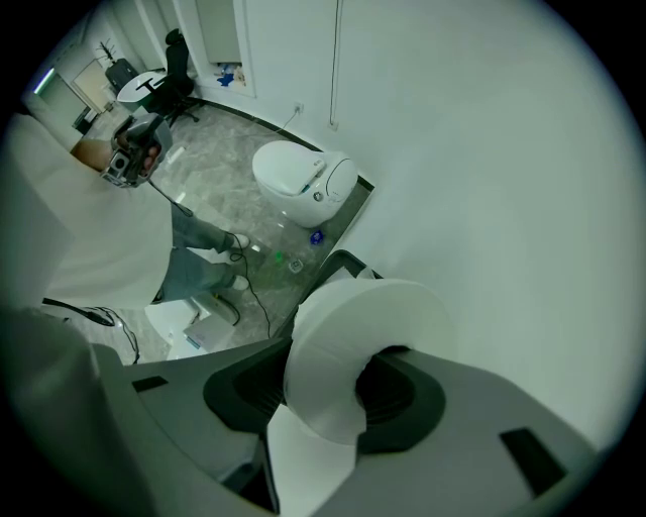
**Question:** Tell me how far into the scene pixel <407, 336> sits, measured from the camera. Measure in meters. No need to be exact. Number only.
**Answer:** 0.07

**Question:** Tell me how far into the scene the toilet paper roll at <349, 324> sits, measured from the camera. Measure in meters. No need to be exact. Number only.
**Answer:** 0.07

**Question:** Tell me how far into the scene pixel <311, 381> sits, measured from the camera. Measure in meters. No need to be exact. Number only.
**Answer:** 0.07

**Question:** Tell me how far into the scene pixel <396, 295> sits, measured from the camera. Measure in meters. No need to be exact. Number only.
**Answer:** 0.07

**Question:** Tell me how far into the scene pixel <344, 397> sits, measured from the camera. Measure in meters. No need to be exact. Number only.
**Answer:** 0.07

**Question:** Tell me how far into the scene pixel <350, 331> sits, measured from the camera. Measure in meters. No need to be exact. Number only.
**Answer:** 0.07

